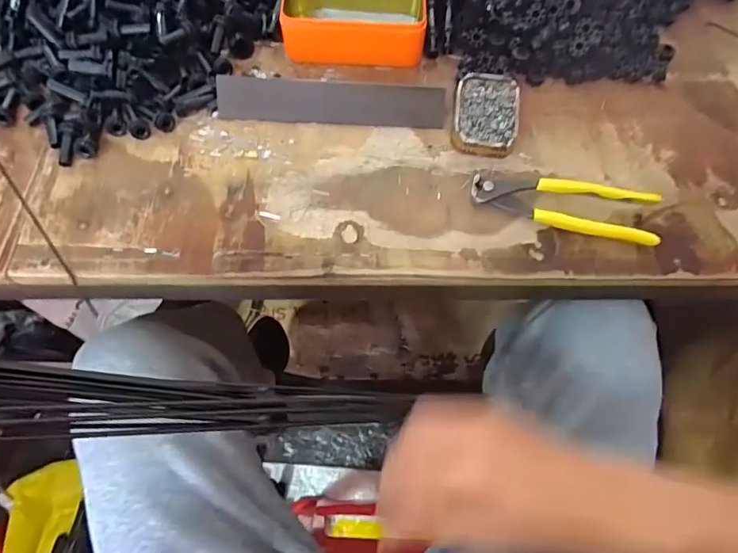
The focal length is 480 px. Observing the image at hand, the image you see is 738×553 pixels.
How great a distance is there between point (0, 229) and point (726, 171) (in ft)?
2.15

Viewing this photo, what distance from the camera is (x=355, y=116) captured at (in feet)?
1.58

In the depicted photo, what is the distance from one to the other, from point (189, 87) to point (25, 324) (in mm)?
715

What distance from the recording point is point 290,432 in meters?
1.03

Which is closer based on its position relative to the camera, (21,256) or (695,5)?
(21,256)

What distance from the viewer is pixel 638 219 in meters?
0.43

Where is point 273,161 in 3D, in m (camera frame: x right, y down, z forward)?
(-0.089, -0.108, 0.457)

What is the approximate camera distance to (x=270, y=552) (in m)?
0.43

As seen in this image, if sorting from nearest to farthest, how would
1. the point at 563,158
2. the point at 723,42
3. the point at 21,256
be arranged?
the point at 21,256 < the point at 563,158 < the point at 723,42

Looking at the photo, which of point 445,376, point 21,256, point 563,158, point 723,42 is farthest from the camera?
point 445,376

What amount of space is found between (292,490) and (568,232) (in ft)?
2.71

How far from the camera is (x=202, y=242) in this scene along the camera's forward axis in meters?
0.42

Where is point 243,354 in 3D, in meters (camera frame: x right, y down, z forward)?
(-0.174, 0.109, 0.688)

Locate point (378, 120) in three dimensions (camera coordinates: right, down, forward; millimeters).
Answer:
(10, -155, 483)

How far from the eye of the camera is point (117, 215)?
43.2cm

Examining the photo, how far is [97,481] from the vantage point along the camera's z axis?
16.06 inches

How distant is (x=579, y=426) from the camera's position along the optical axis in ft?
1.39

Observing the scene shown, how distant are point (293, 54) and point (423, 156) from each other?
0.18 metres

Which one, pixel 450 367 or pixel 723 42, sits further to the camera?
pixel 450 367

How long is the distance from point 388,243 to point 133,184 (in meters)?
0.23

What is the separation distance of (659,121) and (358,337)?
786 millimetres

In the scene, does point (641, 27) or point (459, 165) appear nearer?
point (459, 165)

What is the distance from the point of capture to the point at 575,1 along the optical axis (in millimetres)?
484
